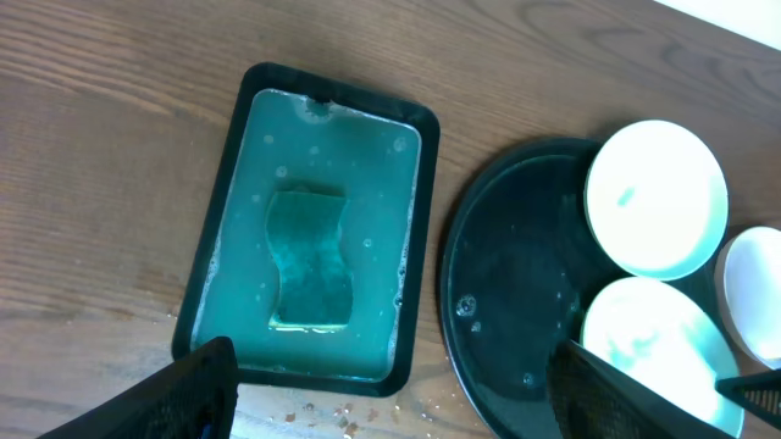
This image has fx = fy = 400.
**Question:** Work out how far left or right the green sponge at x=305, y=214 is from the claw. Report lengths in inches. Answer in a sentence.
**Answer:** Compared with the fingertips, the green sponge sits off to the side by 3.1 in to the left.

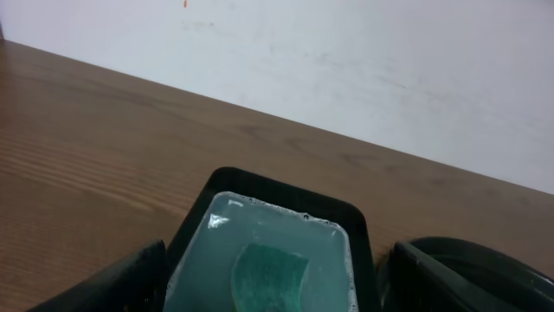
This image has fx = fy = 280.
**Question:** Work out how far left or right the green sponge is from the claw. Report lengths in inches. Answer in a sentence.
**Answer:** Compared with the fingertips, the green sponge sits off to the side by 0.3 in to the left.

